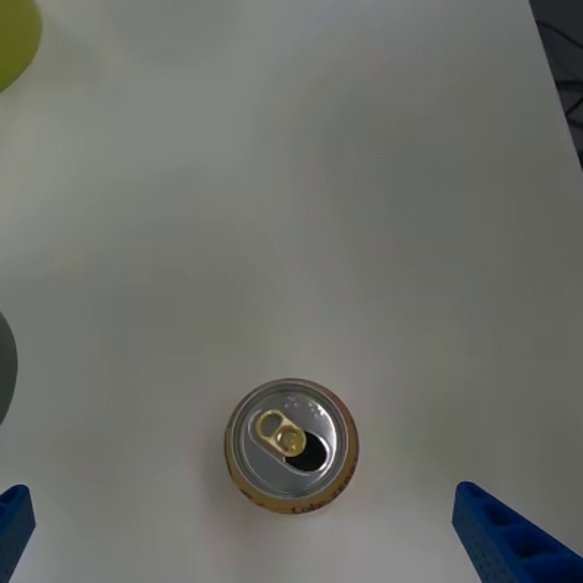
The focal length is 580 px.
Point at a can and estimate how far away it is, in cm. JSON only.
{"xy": [279, 445], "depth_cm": 26.8}
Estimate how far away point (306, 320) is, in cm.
41.9
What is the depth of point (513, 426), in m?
0.378
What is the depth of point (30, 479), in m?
0.406
